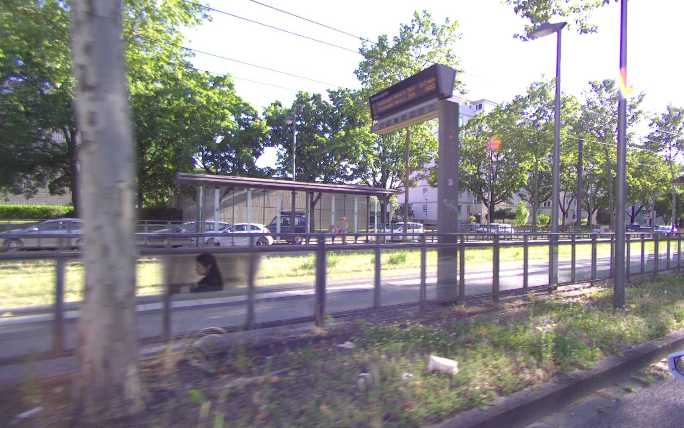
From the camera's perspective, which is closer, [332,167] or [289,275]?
[289,275]

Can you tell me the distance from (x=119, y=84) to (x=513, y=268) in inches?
316

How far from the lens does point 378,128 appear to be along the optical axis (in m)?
6.15

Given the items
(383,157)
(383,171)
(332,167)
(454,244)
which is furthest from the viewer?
(383,171)

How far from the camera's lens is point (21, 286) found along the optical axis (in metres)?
6.36

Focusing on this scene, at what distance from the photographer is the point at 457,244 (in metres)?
4.63

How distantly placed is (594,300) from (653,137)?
145 feet

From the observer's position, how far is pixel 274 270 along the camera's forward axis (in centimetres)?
850

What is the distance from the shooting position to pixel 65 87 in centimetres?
192

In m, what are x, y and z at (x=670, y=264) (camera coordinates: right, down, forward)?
(8.17, 1.15, 8.79)

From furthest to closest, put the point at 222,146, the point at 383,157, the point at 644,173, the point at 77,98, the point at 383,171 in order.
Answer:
the point at 644,173 > the point at 383,171 > the point at 383,157 > the point at 222,146 > the point at 77,98

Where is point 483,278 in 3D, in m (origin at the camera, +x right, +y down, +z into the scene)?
(2.56, 1.10, 6.46)

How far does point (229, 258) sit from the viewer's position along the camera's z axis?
36.0ft

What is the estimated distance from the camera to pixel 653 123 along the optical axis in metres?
37.8

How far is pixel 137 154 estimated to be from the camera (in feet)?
98.9

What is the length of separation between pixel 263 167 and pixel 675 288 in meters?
29.9

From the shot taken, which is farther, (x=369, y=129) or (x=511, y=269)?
(x=511, y=269)

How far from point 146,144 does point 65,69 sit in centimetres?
3228

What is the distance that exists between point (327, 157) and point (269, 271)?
20023mm

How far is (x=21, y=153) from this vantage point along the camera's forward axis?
83.4 ft

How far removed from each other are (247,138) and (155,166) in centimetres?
908

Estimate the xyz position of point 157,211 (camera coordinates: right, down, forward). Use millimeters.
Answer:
(-17967, -499, 33684)

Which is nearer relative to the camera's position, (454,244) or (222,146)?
(454,244)
